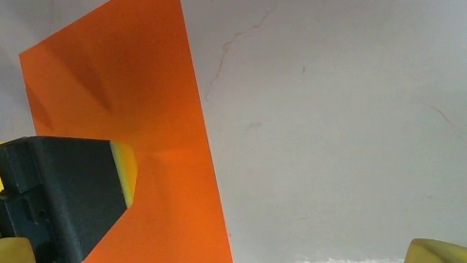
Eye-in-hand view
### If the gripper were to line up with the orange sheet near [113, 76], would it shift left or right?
Left

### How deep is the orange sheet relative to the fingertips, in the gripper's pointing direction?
15.9 cm

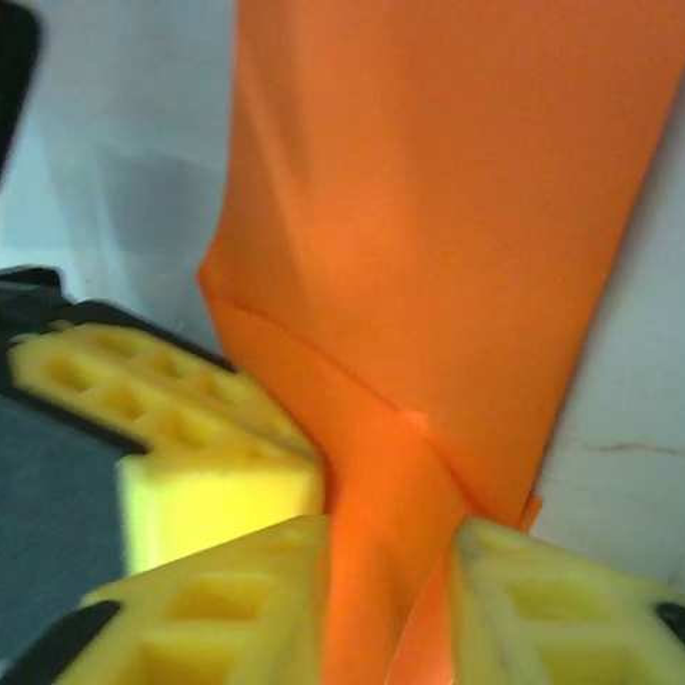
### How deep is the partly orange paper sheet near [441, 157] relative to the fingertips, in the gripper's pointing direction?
3.2 cm

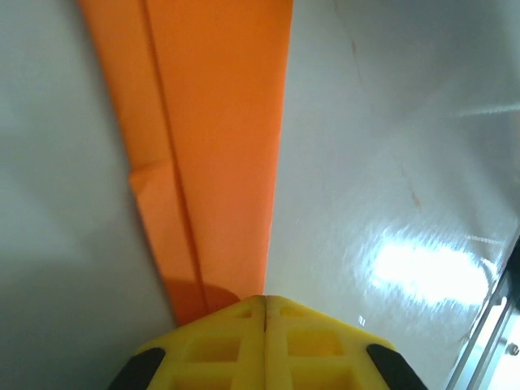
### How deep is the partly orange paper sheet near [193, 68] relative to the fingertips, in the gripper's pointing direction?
1.1 cm

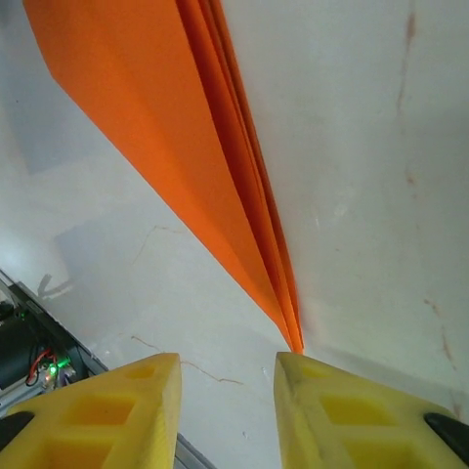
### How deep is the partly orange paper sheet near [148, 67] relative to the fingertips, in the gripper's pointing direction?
4.1 cm

